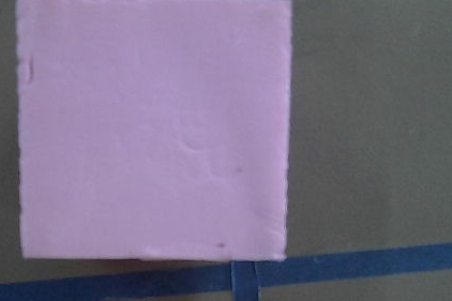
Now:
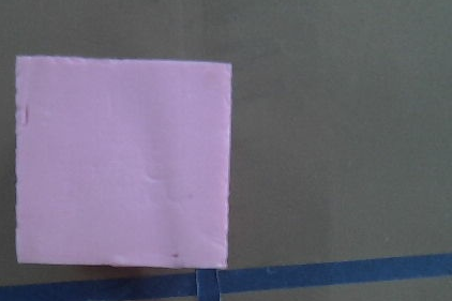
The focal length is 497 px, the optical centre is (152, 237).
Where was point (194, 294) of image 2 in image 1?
[228, 288]
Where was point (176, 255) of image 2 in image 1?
[222, 245]
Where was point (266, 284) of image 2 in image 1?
[313, 276]
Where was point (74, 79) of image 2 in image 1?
[91, 22]
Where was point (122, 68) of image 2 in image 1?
[152, 6]
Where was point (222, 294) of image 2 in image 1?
[261, 287]
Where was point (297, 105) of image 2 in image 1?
[348, 64]
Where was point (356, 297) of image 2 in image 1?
[417, 289]
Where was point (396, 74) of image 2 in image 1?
out of view
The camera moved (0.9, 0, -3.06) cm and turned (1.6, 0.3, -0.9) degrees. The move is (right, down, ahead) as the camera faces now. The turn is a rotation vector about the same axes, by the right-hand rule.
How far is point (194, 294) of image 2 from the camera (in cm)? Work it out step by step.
Match in image 1: (228, 288)
Lens distortion: small
Without the rotation = (228, 288) rotated by (-1.6, -0.3, 0.9) degrees = (225, 303)
Parallax in x = 225 - 194 = 31 px
Pixels from centre = 225 - 152 = 73 px
Depth = (focal length × move right - pixels from centre × move ahead) / parallax = (497 × 0.9 - 73 × (-3.06)) / 31 = (447.3 - (-223.38)) / 31 = 670.68 / 31 = 21.6 cm
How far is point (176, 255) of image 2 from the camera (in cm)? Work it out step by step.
Match in image 1: (222, 245)
Lens distortion: small
Without the rotation = (222, 245) rotated by (-1.6, -0.3, 0.9) degrees = (219, 260)
Parallax in x = 219 - 176 = 43 px
Pixels from centre = 219 - 152 = 67 px
Depth = (focal length × move right - pixels from centre × move ahead) / parallax = (497 × 0.9 - 67 × (-3.06)) / 43 = (447.3 - (-205.02)) / 43 = 652.32 / 43 = 15.2 cm
